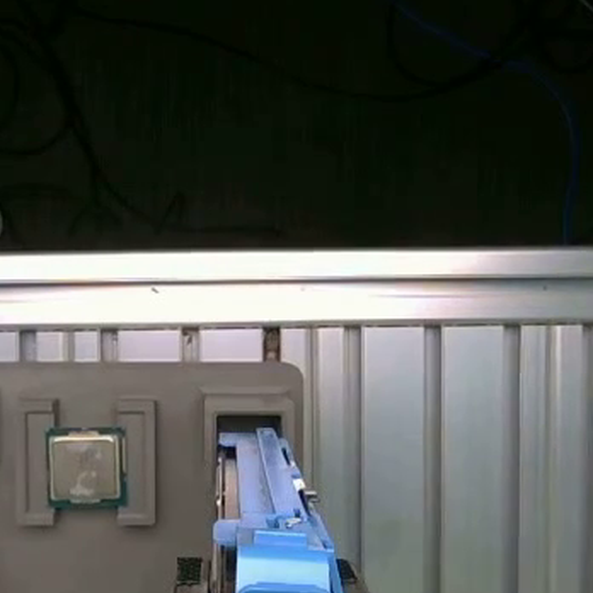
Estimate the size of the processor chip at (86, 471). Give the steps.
Real span ≈ 3.6 cm
Opposite edges: (86, 430), (86, 506)
Span in pixels = 506 - 430 = 76 px
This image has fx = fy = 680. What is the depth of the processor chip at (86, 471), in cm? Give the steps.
Depth = focal length * real span / span in pixels = 680 * 3.6 / 76 = 32.2 cm
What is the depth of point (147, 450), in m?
0.316
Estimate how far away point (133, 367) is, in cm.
32.5
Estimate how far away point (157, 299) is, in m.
0.332
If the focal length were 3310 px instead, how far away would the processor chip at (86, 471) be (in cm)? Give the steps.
Depth = focal length * real span / span in pixels = 3310 * 3.6 / 76 = 156.8 cm
